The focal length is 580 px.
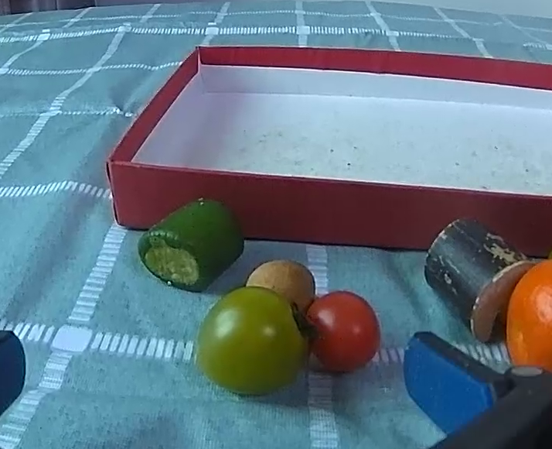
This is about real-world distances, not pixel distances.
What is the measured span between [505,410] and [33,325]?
17.5cm

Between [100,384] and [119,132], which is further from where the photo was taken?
[119,132]

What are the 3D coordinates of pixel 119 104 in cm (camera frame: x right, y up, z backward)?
(-10.9, 8.4, -38.7)

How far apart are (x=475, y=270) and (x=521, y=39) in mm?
480

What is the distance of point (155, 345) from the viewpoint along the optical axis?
0.657 ft

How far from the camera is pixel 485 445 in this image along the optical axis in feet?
0.246

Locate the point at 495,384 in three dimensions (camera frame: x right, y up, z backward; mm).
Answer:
(41, -30, -100)

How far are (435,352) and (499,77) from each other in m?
0.320

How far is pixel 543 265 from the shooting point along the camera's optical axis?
0.180 meters

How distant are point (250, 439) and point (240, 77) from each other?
295mm

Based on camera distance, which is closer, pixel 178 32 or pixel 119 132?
pixel 119 132

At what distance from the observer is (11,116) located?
0.372 m

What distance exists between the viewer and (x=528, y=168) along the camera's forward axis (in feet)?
1.042

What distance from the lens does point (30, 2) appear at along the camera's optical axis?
1153mm

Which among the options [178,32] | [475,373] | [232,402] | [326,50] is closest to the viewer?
[475,373]

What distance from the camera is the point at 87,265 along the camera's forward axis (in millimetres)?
237

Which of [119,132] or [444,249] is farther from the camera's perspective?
[119,132]

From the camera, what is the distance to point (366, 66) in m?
0.397

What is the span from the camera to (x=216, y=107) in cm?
38.0

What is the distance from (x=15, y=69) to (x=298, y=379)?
416 mm

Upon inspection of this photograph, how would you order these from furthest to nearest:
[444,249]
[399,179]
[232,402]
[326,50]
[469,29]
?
[469,29] → [326,50] → [399,179] → [444,249] → [232,402]

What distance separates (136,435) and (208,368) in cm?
3.1

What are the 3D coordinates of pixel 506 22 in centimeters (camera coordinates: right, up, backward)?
(28.8, 24.1, -63.9)
